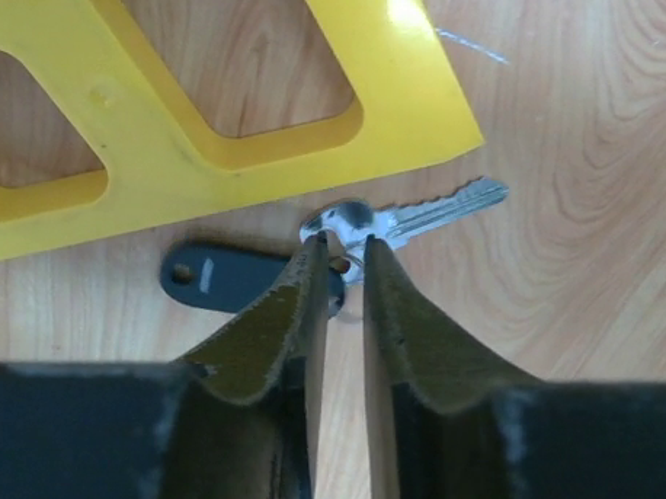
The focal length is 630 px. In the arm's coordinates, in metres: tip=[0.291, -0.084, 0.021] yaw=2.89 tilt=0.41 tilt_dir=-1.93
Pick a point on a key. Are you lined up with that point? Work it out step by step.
Key: at (393, 223)
Where the gripper would land: (344, 224)
Gap right in the picture ≈ 0.012 m
Gap up in the picture ≈ 0.000 m
Picture right, in the arm's axes = (cos(yaw), sin(yaw)) = (cos(2.89), sin(2.89)) = (-0.969, 0.249)
Picture up, in the arm's axes = (-sin(yaw), cos(yaw)) = (-0.249, -0.969)
Move = gap right × picture right + gap up × picture up = 0.012 × (-0.969, 0.249) + 0.000 × (-0.249, -0.969) = (-0.012, 0.003) m
Goal = tip + move = (0.291, -0.084) + (-0.012, 0.003) = (0.279, -0.081) m
Distance to move = √((-0.012)² + 0.003²) = 0.012 m
Lined up (within 0.02 m)? 0.012 < 0.02, so yes
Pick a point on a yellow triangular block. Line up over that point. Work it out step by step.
Yellow triangular block: at (29, 5)
Where the gripper would land: (344, 224)
Gap right in the picture ≈ -0.058 m
Gap up in the picture ≈ 0.058 m
Picture right, in the arm's axes = (cos(yaw), sin(yaw)) = (cos(2.89), sin(2.89)) = (-0.969, 0.249)
Picture up, in the arm's axes = (-sin(yaw), cos(yaw)) = (-0.249, -0.969)
Move = gap right × picture right + gap up × picture up = -0.058 × (-0.969, 0.249) + 0.058 × (-0.249, -0.969) = (0.042, -0.071) m
Goal = tip + move = (0.291, -0.084) + (0.042, -0.071) = (0.333, -0.155) m
Distance to move = √(0.042² + (-0.071)²) = 0.082 m
Lined up before the move (within 0.02 m)? 0.082 ≥ 0.02, so no
